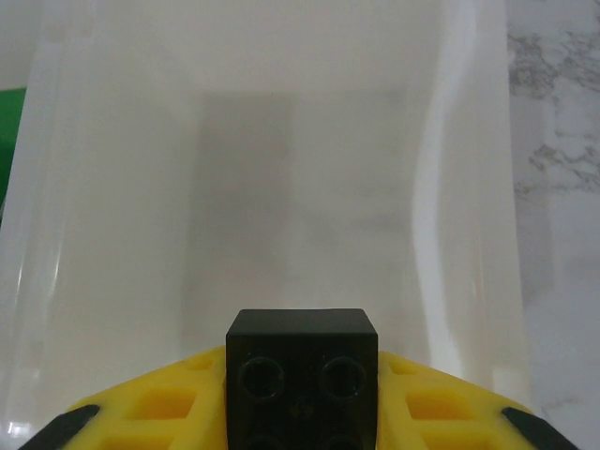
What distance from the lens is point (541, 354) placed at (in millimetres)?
151

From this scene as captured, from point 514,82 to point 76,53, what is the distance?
0.588ft

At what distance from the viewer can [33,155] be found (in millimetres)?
100

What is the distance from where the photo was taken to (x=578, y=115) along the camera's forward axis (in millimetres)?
167

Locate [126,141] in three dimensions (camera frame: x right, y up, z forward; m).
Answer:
(-0.086, 0.043, 0.181)

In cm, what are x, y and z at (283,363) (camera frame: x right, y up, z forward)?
(-0.3, -2.7, 7.5)

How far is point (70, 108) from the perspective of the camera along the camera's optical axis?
0.101 metres

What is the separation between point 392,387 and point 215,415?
1.31 inches

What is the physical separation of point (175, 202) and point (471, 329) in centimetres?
14.3

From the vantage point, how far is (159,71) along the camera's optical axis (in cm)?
18.6

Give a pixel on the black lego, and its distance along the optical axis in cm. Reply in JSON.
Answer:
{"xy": [302, 361], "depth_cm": 7.5}

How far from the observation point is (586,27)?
6.84 inches

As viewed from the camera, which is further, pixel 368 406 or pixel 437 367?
pixel 437 367

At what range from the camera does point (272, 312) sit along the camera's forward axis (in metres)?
0.092

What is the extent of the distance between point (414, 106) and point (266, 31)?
8.3 centimetres

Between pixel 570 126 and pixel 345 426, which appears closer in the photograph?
pixel 345 426

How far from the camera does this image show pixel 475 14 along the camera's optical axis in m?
0.097
